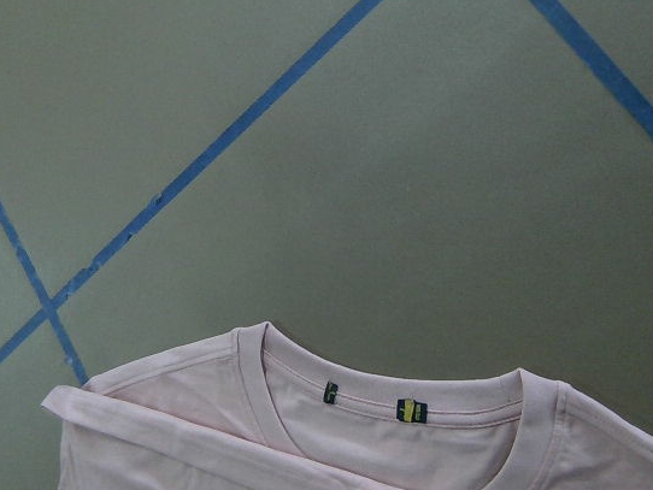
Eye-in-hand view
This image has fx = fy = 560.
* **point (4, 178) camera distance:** 18.0in.
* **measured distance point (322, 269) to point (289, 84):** 4.7in.
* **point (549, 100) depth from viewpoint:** 11.4in.
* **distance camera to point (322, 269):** 13.3in.
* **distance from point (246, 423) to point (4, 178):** 11.4in.
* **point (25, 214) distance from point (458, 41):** 13.8in.
